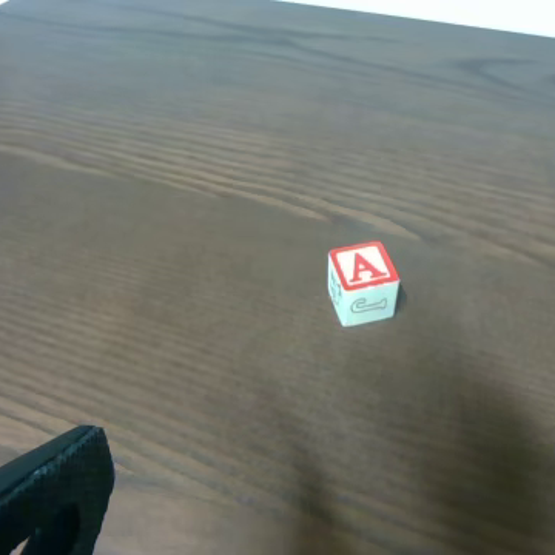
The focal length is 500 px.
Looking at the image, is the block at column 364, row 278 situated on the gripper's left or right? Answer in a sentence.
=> In the photo, the block at column 364, row 278 is found to the right of the gripper.
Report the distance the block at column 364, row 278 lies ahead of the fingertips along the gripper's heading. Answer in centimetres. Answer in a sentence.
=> In the pointing direction, the distance still to close between the jaws and the block at column 364, row 278 is 15.6 cm.
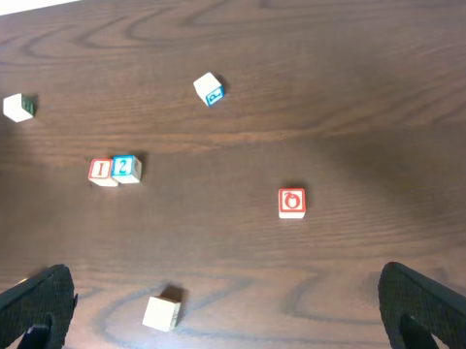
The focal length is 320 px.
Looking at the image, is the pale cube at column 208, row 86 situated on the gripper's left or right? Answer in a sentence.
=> In the photo, the pale cube at column 208, row 86 is found to the left of the gripper.
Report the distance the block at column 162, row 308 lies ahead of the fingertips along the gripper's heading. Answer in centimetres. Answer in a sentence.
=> In the pointing direction, the distance still to close between the jaws and the block at column 162, row 308 is 18.8 cm.
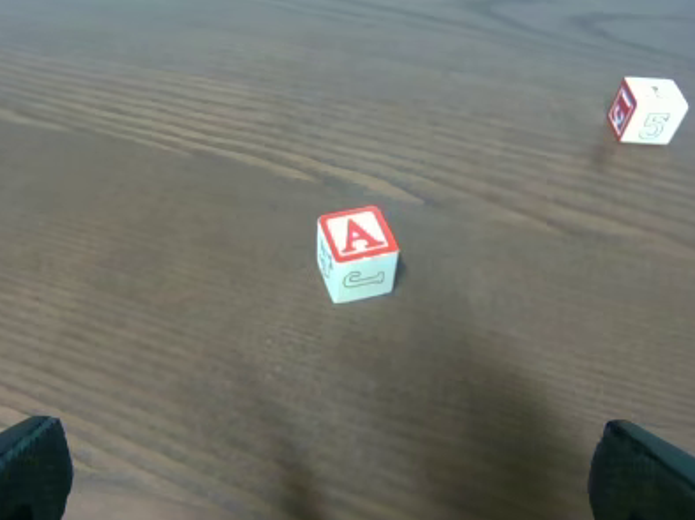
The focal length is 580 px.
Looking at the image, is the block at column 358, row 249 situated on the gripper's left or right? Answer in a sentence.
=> In the photo, the block at column 358, row 249 is found to the right of the gripper.
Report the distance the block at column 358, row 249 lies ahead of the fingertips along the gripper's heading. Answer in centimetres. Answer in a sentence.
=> In the pointing direction, the distance still to close between the jaws and the block at column 358, row 249 is 15.5 cm.
